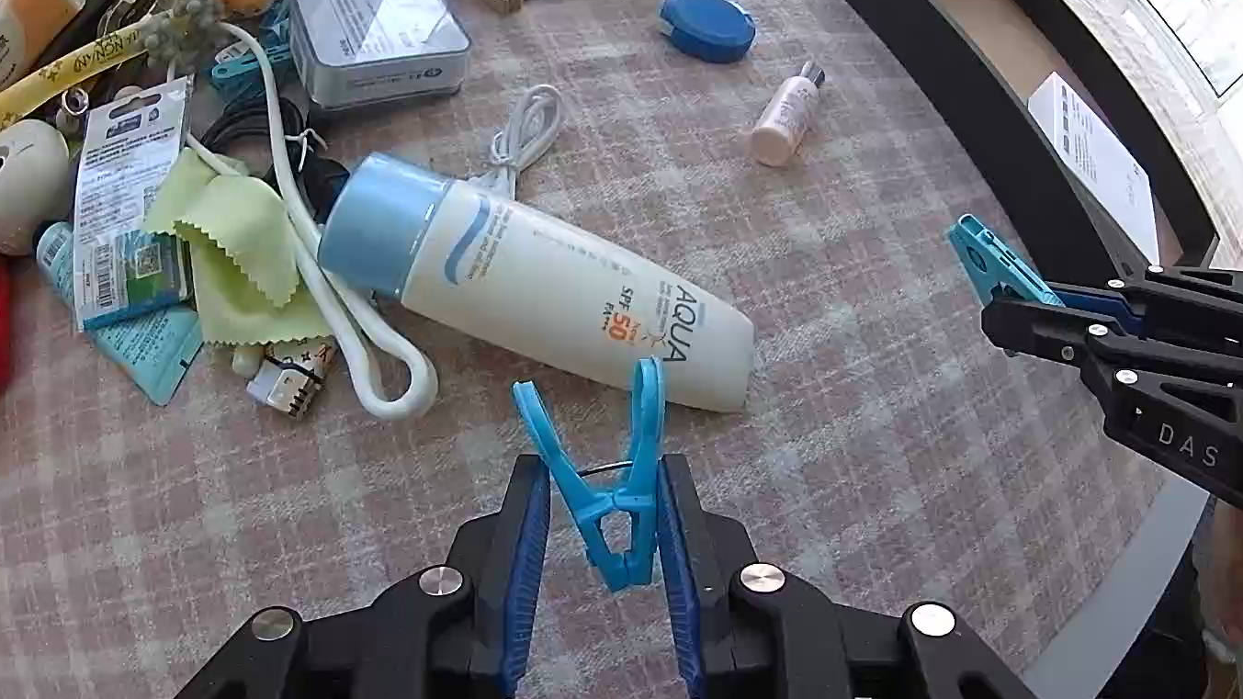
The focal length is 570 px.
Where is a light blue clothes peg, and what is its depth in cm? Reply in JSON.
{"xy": [644, 474], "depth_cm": 11.4}
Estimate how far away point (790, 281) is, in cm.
21.4
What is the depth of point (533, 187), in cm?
21.1
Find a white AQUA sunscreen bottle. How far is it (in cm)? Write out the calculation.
Location: (539, 278)
Edge pixels: (520, 354), (571, 224)
Size in pixels = sqrt((571 - 520)**2 + (354 - 224)**2) = 140 px
Actual size ~ 4.2 cm
Distance = focal length * actual size / size in pixels = 570 * 4.2 / 140 = 17.1 cm
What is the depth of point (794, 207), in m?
0.23
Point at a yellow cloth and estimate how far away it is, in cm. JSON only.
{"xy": [243, 243], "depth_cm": 14.3}
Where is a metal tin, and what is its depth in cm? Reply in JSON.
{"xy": [378, 39], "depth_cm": 18.7}
